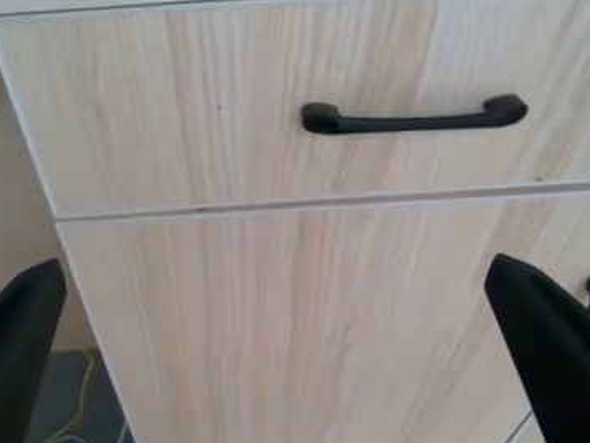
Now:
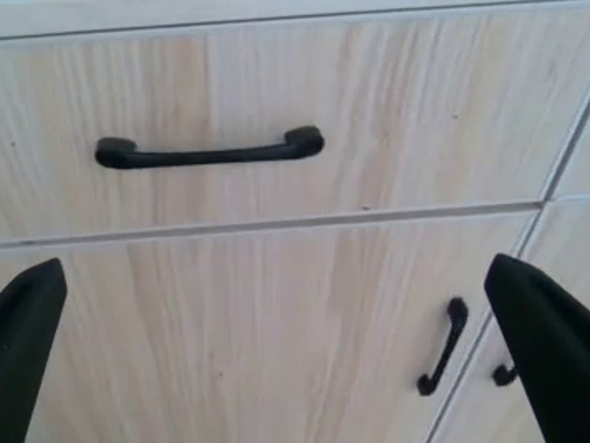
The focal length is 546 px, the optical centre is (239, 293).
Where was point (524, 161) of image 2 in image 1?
out of view
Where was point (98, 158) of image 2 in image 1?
[302, 123]
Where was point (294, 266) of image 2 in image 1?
[450, 238]
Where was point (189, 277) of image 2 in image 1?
[346, 249]
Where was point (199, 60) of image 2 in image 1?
[427, 22]
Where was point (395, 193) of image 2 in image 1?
[571, 164]
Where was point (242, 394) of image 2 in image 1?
[360, 368]
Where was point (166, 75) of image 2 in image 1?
[390, 37]
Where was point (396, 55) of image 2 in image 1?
out of view
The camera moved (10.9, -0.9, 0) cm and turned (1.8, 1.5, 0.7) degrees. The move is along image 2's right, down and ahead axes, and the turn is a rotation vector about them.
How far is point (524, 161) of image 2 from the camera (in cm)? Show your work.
Same point in image 1: out of view, so can't triangulate
Estimated depth ≈ 37.6 cm
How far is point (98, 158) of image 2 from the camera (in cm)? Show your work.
Same point in image 1: (302, 123)
Lens distortion: small
Corrected for the turn = (302, 123) rotated by (-1.8, -1.5, -0.7) degrees = (285, 141)
Shift in x = 285 − 98 = 187 px
Pixels from centre = 285 − 239 = 46 px
Depth = (focal length × move right − pixels from centre × move ahead) ÷ shift = (546 × 10.9 − 46 × 0) ÷ 187 = (5951.4 − 0) ÷ 187 = 5951.4 ÷ 187 = 31.8 cm
